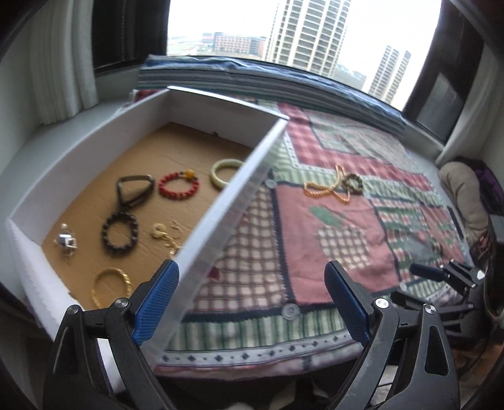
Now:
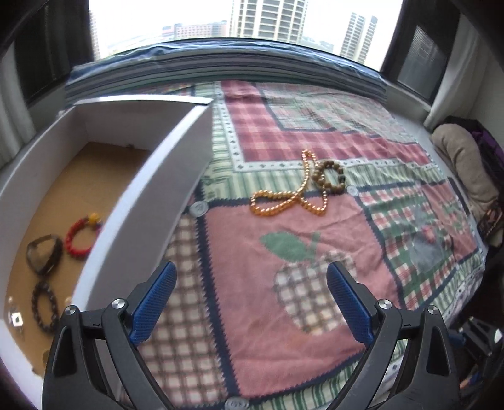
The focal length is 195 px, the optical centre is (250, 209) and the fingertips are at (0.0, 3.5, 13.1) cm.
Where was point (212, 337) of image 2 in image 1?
[278, 259]
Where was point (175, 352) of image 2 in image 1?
[251, 268]
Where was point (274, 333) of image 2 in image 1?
[317, 264]
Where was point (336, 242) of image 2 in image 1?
[354, 221]
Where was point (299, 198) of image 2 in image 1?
[332, 191]
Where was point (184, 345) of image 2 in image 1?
[257, 263]
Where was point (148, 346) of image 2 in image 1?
[231, 261]
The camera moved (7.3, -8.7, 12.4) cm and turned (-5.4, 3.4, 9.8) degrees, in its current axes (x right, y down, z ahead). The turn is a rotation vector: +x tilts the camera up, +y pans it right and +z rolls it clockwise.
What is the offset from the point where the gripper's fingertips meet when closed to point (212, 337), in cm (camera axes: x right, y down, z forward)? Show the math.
In image 1: (278, 259)
Lens distortion: too large to triangulate
Depth ≈ 16.4 cm
Right of the camera ≈ -3.8 cm
Down from the camera ≈ 13.0 cm
From the fingertips = (right, down, depth) − fingertips = (-3.8, 13.0, 16.4) − (0.0, 3.5, 13.1) = (-3.8, 9.5, 3.3) cm
If I closed now, would that point be between the fingertips? no
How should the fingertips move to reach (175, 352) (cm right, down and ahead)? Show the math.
In image 1: (251, 268)
Lens distortion: too large to triangulate
Depth ≈ 14.7 cm
Right of the camera ≈ -7.5 cm
Down from the camera ≈ 14.5 cm
From the fingertips = (right, down, depth) − fingertips = (-7.5, 14.5, 14.7) − (0.0, 3.5, 13.1) = (-7.5, 11.0, 1.6) cm
If I closed now, would that point be between the fingertips? no
